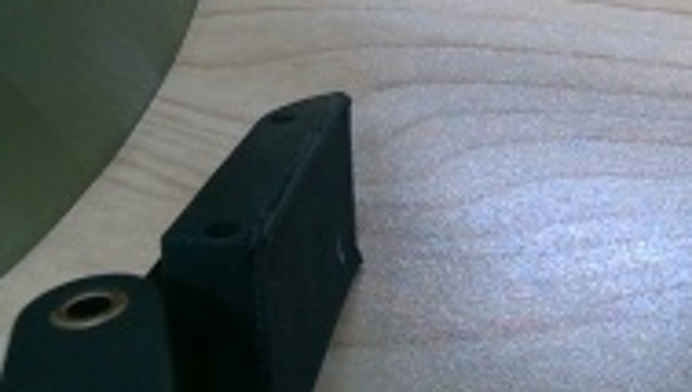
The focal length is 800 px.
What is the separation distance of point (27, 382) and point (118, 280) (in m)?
0.011

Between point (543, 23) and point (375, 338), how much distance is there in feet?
0.184

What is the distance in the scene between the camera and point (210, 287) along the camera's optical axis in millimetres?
69

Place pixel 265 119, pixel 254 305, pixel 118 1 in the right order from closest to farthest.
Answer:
1. pixel 254 305
2. pixel 265 119
3. pixel 118 1

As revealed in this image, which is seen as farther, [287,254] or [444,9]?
[444,9]

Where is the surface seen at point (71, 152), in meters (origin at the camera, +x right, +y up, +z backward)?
(-0.036, 0.006, -0.116)

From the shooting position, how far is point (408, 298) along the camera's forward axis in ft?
0.365

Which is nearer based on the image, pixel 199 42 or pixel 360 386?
pixel 360 386

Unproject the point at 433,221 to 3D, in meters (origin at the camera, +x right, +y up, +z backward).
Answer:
(0.013, -0.004, -0.115)

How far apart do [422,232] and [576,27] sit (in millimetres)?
42

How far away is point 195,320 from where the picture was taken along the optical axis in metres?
0.071

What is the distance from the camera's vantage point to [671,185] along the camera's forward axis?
111 millimetres

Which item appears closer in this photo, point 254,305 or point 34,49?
point 254,305

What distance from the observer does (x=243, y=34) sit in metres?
0.132

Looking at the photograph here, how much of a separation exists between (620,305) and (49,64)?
0.079 metres

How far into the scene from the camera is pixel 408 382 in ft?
0.351

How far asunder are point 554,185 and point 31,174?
0.070 metres

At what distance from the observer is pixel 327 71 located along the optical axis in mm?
127

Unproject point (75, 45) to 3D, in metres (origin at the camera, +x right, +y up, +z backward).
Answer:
(-0.033, 0.019, -0.106)

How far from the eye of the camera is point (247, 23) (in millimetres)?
133

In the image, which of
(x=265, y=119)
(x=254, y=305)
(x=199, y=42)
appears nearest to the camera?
(x=254, y=305)

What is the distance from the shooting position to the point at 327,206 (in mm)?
86

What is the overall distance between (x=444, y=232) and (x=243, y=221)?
49mm
